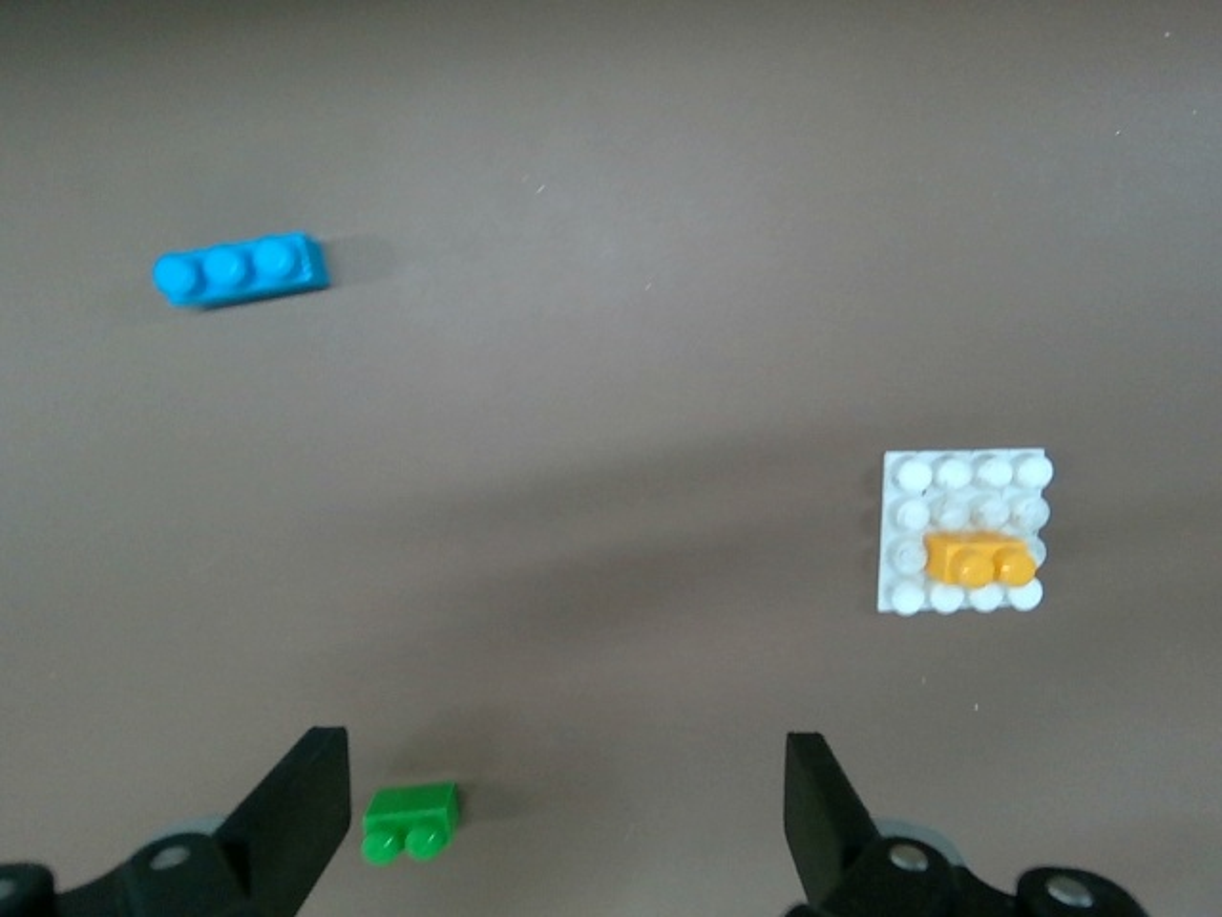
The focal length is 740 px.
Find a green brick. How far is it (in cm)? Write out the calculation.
Pixel: (413, 824)
Endpoints: (363, 828), (458, 819)
Size in the image = sqrt((458 - 363)^2 + (828 - 819)^2) = 95 px
True size: about 6.9 cm
Distance = focal length * true size / size in the image = 740 * 6.9 / 95 = 53.7 cm
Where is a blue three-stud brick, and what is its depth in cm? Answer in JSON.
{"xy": [237, 270], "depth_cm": 47.0}
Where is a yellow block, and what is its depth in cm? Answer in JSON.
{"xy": [984, 562], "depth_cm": 52.5}
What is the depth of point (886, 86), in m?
0.522
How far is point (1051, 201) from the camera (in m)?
0.543
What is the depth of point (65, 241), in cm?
50.6
